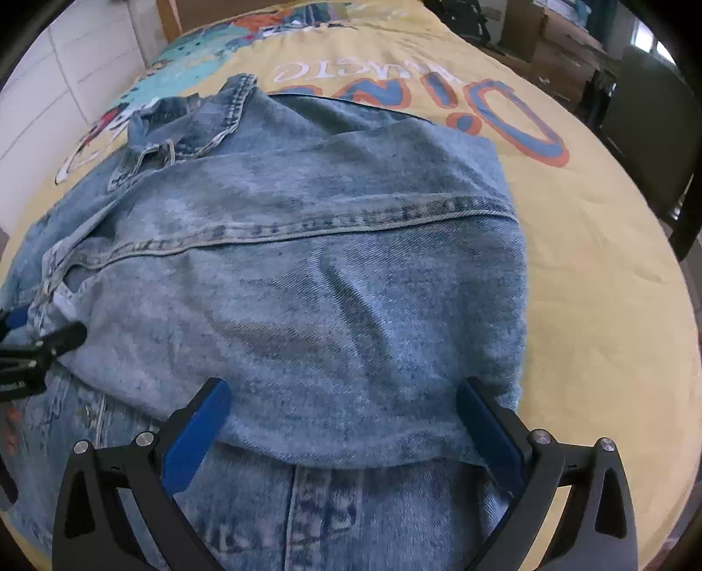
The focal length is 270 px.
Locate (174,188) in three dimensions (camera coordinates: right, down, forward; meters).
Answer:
(-0.127, -0.082, 0.158)

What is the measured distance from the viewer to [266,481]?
0.093m

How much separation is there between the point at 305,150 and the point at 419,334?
0.144 metres

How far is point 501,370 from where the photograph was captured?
0.096m

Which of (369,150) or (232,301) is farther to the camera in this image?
(369,150)

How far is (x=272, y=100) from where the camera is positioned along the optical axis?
0.191 meters

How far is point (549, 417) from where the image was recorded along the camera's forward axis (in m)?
0.097

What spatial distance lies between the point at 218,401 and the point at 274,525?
0.060 meters

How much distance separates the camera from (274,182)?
15.3cm

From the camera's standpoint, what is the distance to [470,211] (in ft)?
0.393

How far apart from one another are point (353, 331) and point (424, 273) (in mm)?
40

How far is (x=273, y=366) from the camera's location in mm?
107

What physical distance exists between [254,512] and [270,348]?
0.249 feet

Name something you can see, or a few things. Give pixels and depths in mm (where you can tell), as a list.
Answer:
- jacket (329, 286): 119 mm
- yellow cartoon-print bedsheet (592, 272)
- dark chair (658, 131)

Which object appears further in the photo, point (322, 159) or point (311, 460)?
point (322, 159)

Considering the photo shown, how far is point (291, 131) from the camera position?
0.597 ft

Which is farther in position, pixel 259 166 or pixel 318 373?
pixel 259 166

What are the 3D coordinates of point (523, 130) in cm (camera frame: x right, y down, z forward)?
(18.6, -17.8, 19.8)
